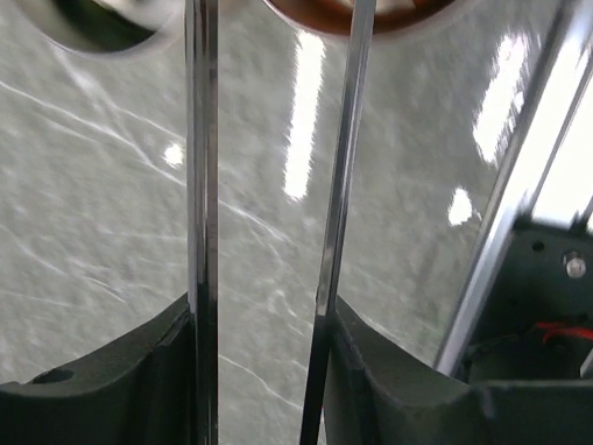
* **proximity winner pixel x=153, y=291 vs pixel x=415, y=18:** Pixel x=415, y=18
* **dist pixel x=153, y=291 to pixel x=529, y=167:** 11.0 inches
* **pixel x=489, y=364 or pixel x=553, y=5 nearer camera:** Pixel x=553, y=5
